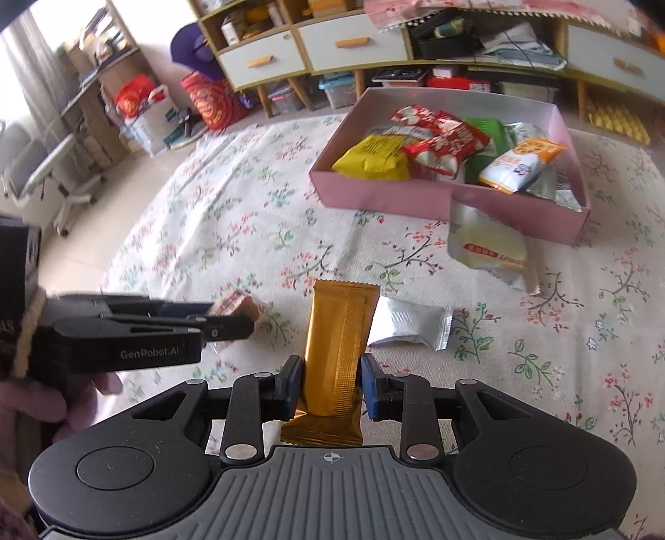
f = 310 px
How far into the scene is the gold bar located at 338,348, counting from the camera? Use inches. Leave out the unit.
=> 5.3
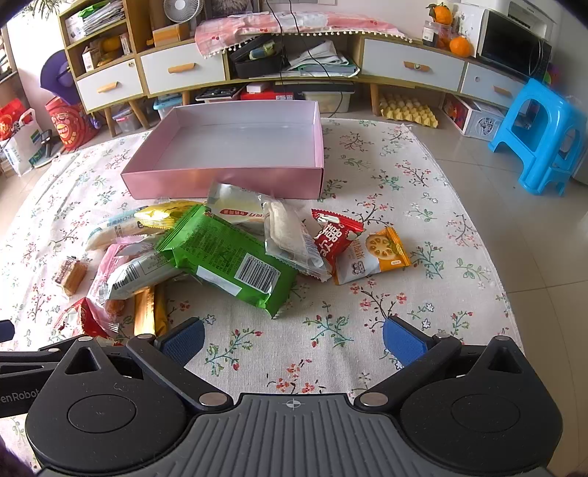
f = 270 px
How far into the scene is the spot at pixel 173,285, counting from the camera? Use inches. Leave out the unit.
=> 9.7
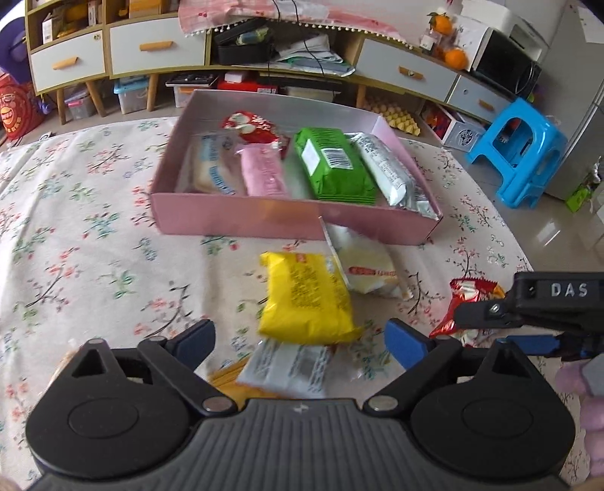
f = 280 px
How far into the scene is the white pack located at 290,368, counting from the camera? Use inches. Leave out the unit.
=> 5.7
